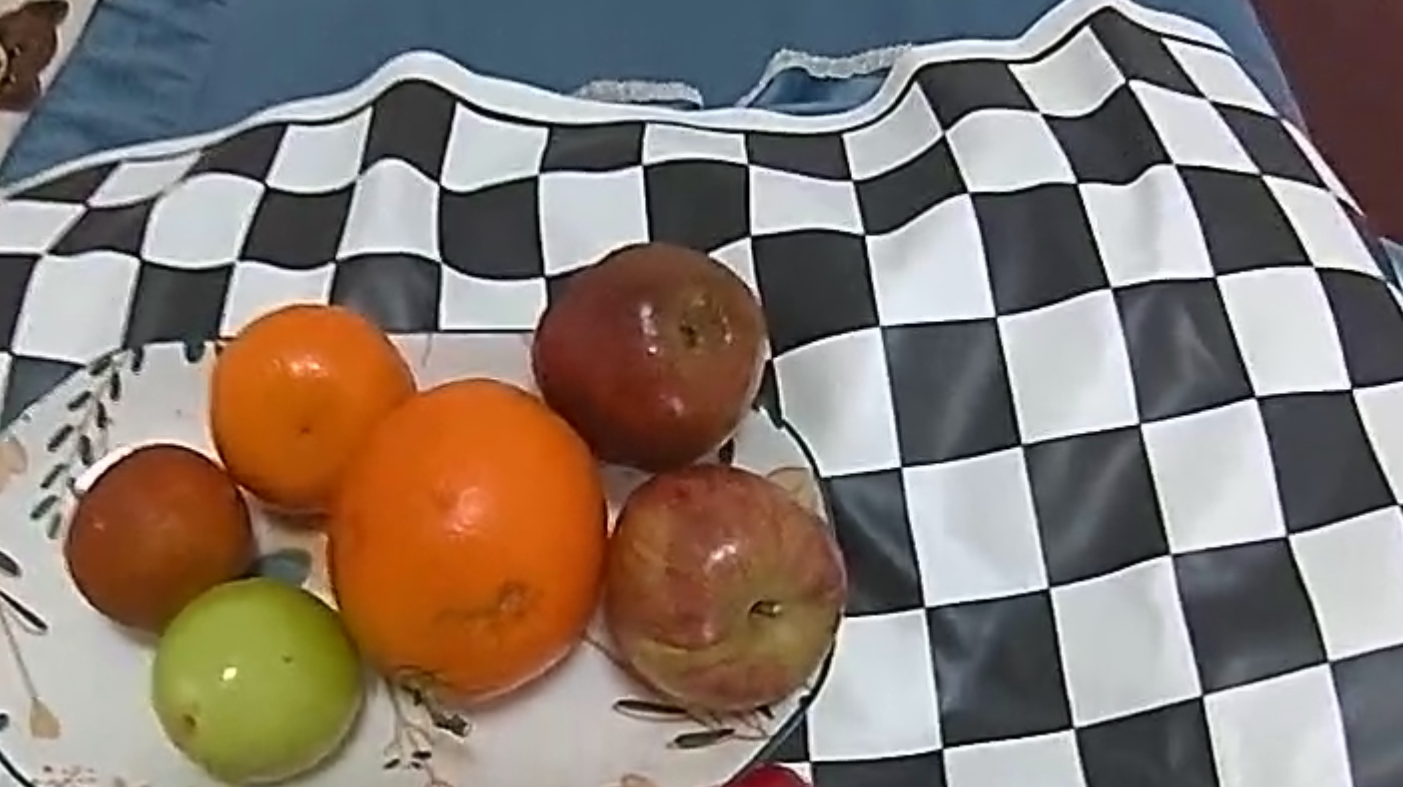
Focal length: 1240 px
- which is smaller irl, the orange at 464,532 or the green apple at 252,678
- The green apple.
- Which horizontal direction in the frame leads the green apple at 252,678 to the orange at 464,532?
- Right.
- Looking at the picture, is the plate at 42,668 down or up from the orange at 464,532? Just say which.
- Down.
- Horizontally in the photo, is the path from the orange at 464,532 to the red apple at 718,568 to the right or to the left?
- Right.
- I need to know whether the red apple at 718,568 is too wide for fingers that open to 3 cm. Is it? Yes or no?
- Yes.
- Left or right: which way does the orange at 464,532 travel to reach the plate at 42,668 in this shot?
- Left.
